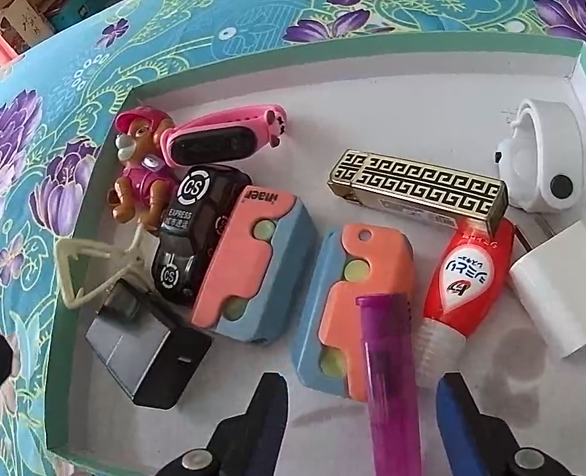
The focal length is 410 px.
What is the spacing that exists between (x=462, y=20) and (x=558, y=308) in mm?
211

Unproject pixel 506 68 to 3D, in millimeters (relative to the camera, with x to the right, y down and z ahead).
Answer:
(122, -105, 201)

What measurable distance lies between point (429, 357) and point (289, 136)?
0.144 metres

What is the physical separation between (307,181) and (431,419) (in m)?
0.130

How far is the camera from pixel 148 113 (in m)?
0.222

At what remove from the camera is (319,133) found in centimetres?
22.0

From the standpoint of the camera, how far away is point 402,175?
0.542 feet

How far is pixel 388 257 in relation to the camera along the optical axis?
155 mm

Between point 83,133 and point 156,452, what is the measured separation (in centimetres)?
25.9

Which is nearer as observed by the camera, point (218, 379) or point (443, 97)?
point (218, 379)

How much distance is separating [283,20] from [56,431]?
30.9cm

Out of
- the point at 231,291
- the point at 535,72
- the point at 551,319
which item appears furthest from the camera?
the point at 535,72

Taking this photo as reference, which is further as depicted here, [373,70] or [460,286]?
[373,70]

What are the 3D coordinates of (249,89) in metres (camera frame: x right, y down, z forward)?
(-0.030, -0.096, 0.249)

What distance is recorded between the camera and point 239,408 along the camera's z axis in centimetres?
17.0

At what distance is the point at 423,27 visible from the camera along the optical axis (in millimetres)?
239

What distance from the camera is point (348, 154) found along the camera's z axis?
0.189 metres

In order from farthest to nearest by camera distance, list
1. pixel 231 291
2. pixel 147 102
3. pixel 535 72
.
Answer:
pixel 147 102
pixel 535 72
pixel 231 291

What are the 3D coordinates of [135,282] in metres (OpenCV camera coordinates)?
(-0.079, 0.020, 0.191)

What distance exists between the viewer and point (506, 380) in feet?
0.458

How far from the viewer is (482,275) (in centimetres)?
14.2

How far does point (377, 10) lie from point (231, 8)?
126 millimetres

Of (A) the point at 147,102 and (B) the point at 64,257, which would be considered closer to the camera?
(B) the point at 64,257
